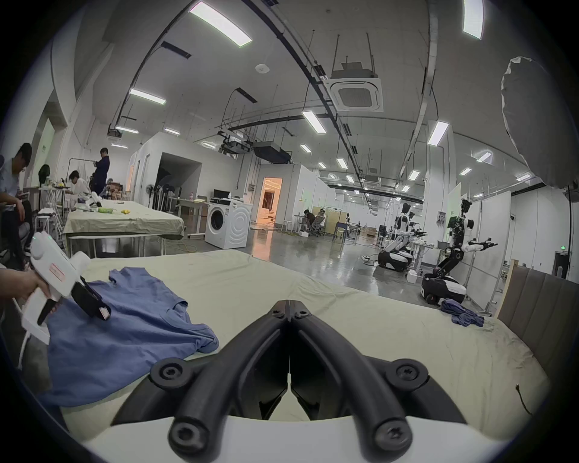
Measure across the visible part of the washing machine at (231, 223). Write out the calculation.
Real size ≈ 80.4 cm
Opposite edges: (206, 221), (249, 226)
Size in the image = √((249 − 206)² + (226 − 221)²) = 43 px
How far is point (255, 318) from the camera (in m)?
0.49
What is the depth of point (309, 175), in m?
7.58
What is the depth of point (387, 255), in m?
3.53
